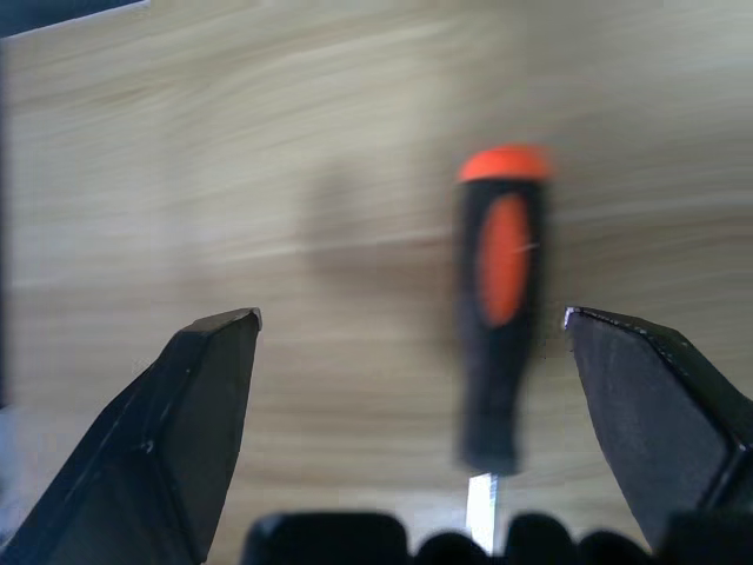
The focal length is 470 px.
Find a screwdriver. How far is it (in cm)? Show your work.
Position in the image: (502, 179)
Edge pixels: (499, 477), (505, 146)
Apparent size = √((505 − 499)² + (477 − 146)²) = 331 px
Physical size ≈ 9.3 cm
Distance from the camera = focal length × physical size / apparent size = 470 × 9.3 / 331 = 13.2 cm
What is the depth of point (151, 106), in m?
0.19
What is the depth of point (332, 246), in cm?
16.2
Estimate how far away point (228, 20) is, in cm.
18.2
